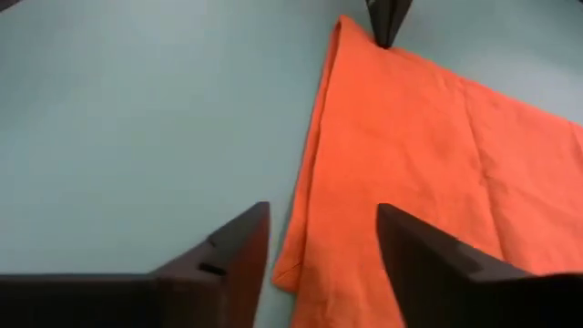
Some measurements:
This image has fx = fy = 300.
1. Does the towel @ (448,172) appear on the right-hand side relative to the gripper?
Yes
2. I'd like the distance from the camera to the towel.
7.4 inches
